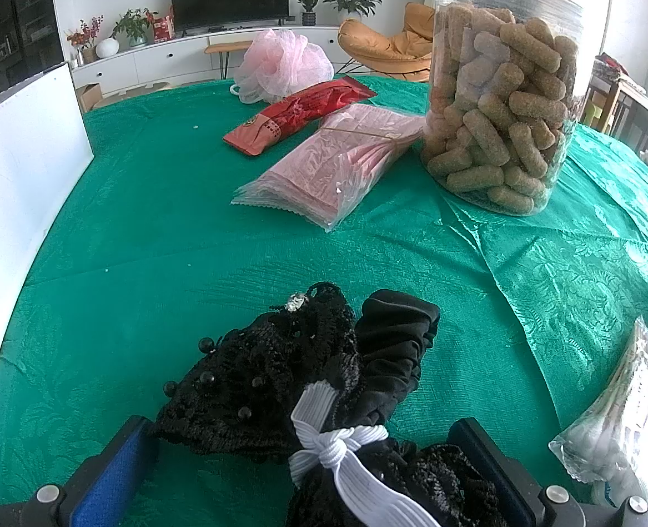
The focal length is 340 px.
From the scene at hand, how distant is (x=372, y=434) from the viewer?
2.93 inches

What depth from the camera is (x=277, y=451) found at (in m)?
0.082

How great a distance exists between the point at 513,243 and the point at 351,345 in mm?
142

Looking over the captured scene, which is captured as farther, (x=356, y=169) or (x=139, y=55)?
(x=139, y=55)

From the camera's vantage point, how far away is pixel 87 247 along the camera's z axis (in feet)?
0.532

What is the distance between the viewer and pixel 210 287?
0.145 m

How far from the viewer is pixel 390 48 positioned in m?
1.681

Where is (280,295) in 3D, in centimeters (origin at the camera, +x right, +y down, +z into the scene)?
(-1.8, 1.3, 14.3)

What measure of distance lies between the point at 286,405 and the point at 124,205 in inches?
6.92

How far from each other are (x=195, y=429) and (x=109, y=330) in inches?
2.82

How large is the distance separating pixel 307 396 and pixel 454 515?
0.048 meters

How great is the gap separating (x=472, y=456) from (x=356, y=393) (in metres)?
0.040

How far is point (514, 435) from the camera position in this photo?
10.2 cm

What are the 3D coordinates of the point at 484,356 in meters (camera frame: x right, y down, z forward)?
(0.067, 0.036, 0.127)

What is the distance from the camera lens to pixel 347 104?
26.0cm

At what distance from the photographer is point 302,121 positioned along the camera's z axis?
24.9cm

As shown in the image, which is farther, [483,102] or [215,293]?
[483,102]

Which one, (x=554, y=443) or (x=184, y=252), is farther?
(x=184, y=252)

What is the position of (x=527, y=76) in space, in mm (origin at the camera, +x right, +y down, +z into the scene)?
(116, -112, 149)

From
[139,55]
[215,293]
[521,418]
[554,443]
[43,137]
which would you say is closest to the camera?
[554,443]

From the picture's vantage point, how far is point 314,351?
3.74 inches

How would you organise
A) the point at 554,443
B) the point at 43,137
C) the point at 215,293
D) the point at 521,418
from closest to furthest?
the point at 554,443, the point at 521,418, the point at 215,293, the point at 43,137

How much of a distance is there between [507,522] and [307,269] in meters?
0.126
